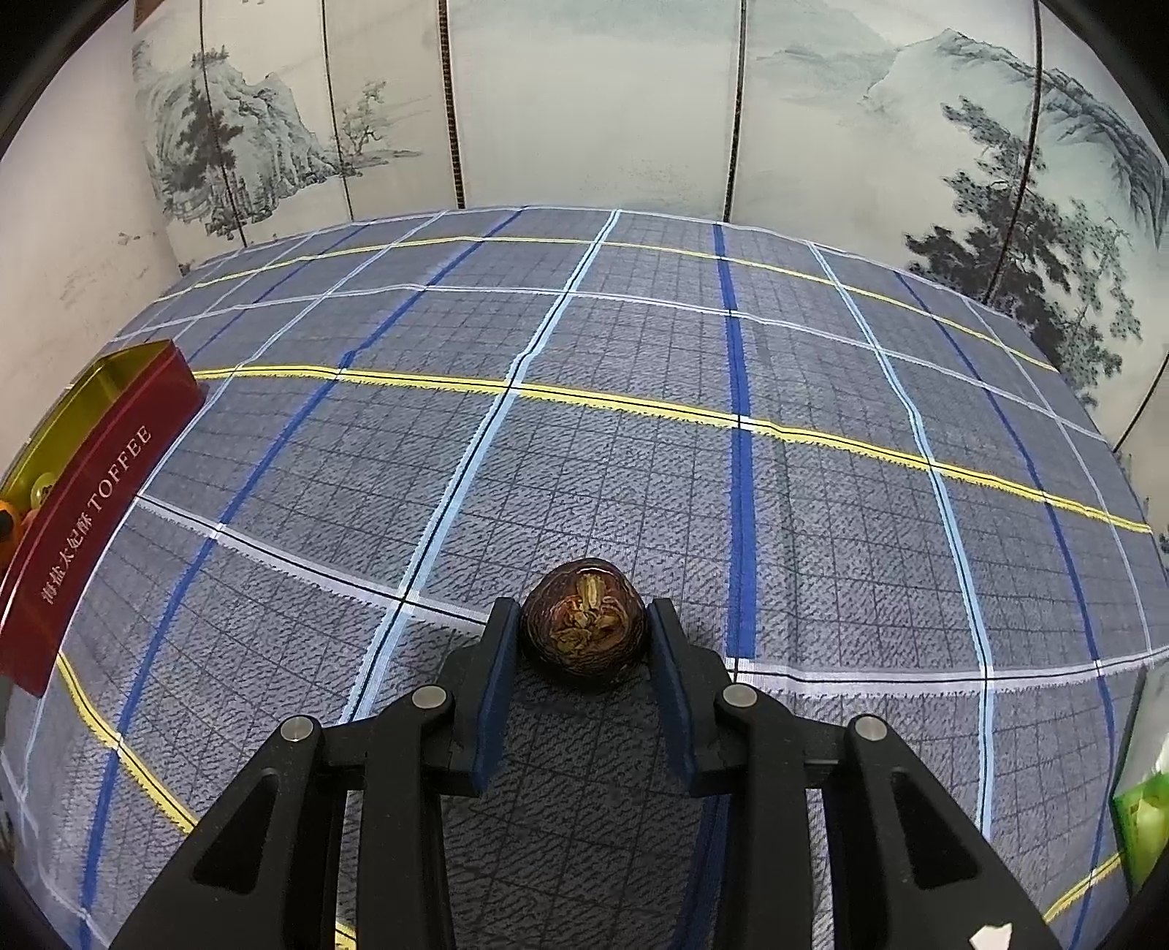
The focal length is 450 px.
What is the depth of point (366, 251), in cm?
36.6
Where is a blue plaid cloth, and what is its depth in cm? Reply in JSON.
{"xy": [659, 440], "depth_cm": 17.9}
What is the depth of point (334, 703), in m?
0.11
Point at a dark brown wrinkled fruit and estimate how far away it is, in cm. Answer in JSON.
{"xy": [586, 637], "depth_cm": 10.6}
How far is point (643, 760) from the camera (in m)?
0.10
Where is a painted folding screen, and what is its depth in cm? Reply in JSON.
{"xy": [586, 111], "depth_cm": 54.8}
